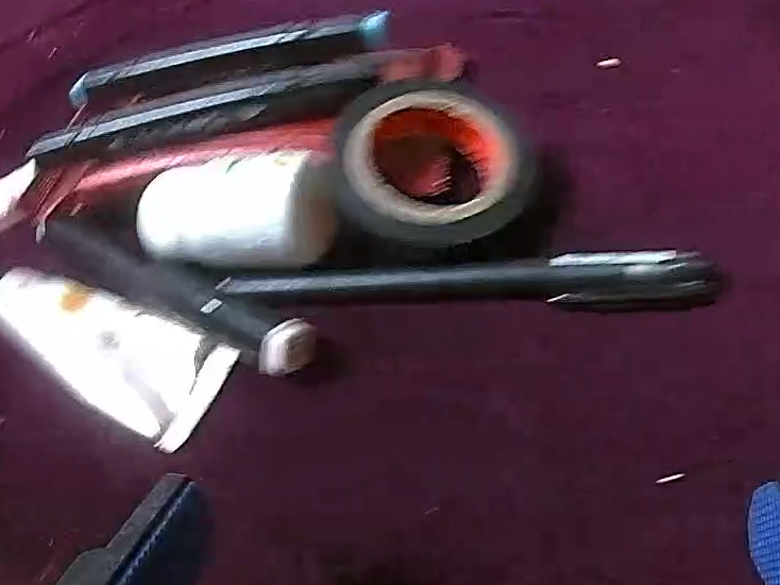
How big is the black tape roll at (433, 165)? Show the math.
Physical span: about 5.9 cm
Opposite edges: (334, 165), (538, 165)
Span in pixels = 538 - 334 = 204 px
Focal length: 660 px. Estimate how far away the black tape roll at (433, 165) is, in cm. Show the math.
Depth = focal length * physical span / span in pixels = 660 * 5.9 / 204 = 19.1 cm
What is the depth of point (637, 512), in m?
0.137
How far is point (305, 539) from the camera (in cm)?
14.3
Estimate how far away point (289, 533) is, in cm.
14.5
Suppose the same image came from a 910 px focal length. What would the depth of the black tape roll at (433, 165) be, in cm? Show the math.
Depth = focal length * physical span / span in pixels = 910 * 5.9 / 204 = 26.3 cm
